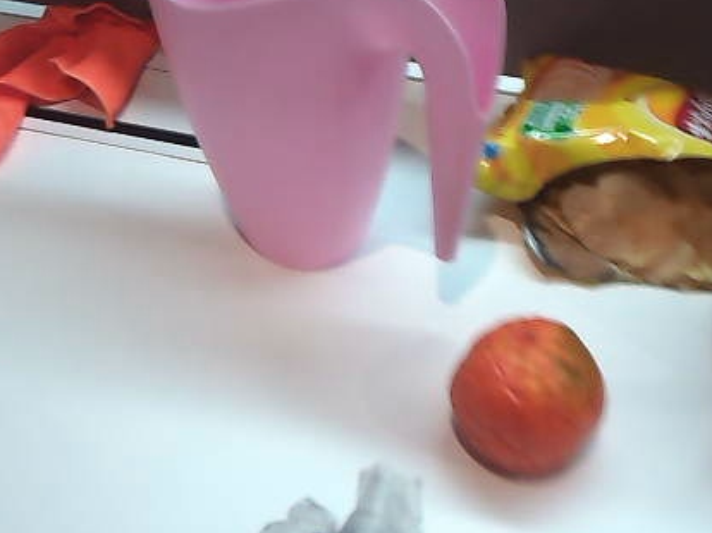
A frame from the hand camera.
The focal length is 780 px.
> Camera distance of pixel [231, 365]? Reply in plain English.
Pixel [231, 365] appears at a camera distance of 17in.
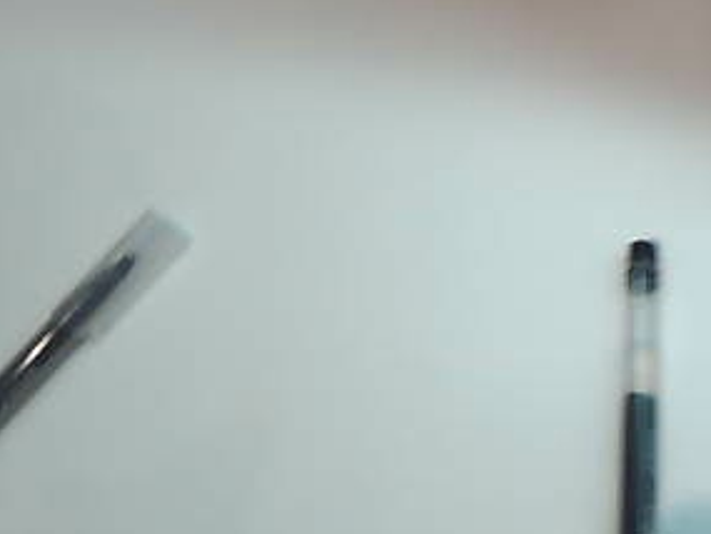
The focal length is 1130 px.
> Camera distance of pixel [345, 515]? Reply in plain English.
Pixel [345, 515] appears at a camera distance of 10in.
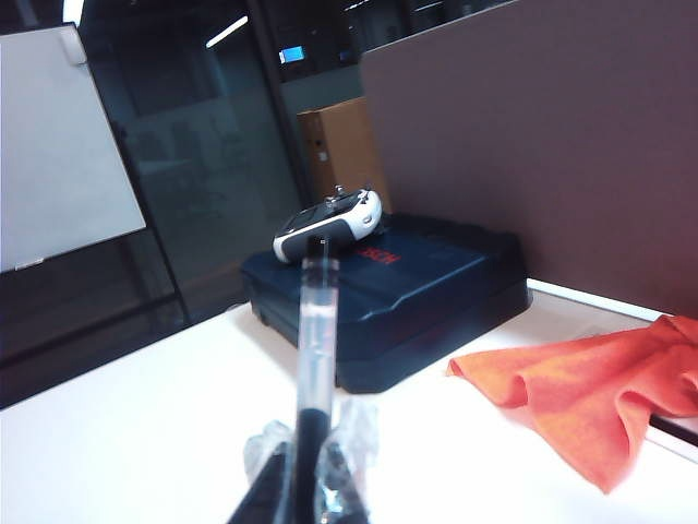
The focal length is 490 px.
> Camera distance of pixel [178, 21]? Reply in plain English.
Pixel [178, 21] appears at a camera distance of 107in.
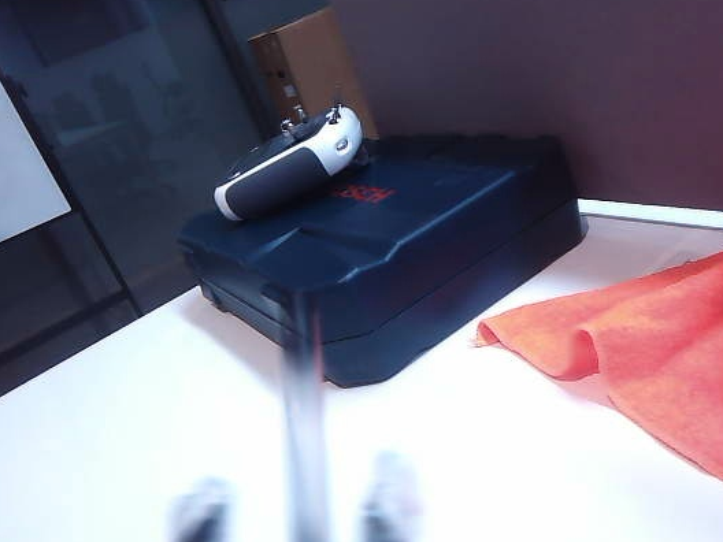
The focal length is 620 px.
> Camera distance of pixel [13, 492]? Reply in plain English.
Pixel [13, 492] appears at a camera distance of 20in.
